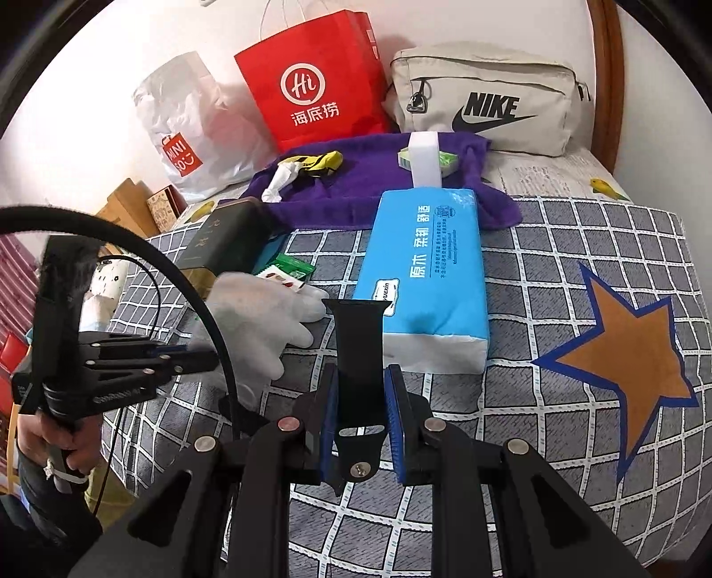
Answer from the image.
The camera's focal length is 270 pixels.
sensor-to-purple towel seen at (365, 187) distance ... 0.352 m
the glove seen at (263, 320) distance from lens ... 0.210 m
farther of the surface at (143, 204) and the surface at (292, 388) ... the surface at (143, 204)
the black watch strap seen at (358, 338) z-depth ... 0.118 m
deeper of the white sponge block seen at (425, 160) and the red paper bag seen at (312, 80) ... the red paper bag
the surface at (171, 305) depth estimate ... 0.319 m
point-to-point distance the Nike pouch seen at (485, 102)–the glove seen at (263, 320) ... 0.427 m
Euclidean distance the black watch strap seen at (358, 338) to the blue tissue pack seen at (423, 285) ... 0.066 m
